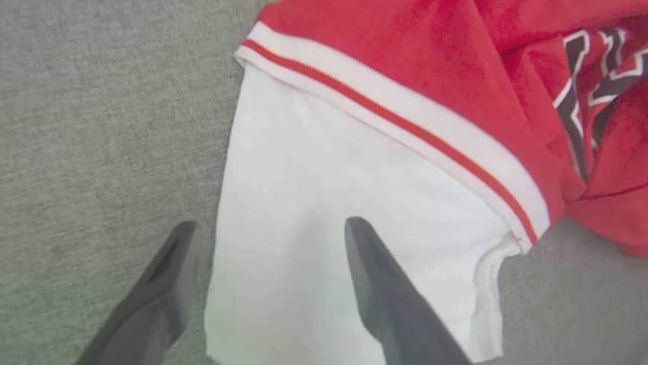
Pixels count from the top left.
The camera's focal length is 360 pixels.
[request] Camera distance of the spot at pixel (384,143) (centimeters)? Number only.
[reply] 14.2
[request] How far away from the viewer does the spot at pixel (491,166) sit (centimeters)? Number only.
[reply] 14.0
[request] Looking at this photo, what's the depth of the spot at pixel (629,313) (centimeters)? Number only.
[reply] 21.3
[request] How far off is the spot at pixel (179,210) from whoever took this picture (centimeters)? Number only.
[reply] 12.9
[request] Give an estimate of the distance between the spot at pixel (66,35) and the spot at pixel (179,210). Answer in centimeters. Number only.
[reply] 7.6
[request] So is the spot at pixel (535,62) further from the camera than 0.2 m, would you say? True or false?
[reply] false
